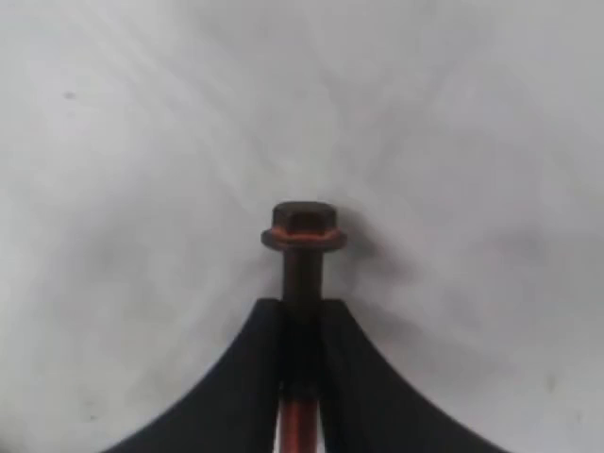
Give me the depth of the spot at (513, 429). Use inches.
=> The camera is 5.1 in from the spot at (513, 429).
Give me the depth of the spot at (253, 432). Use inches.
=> The camera is 2.5 in from the spot at (253, 432).
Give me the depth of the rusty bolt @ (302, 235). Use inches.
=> The camera is 4.3 in from the rusty bolt @ (302, 235).
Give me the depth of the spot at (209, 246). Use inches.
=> The camera is 5.0 in from the spot at (209, 246).
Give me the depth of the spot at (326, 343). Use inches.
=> The camera is 3.9 in from the spot at (326, 343).
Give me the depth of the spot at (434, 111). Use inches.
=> The camera is 4.9 in from the spot at (434, 111).
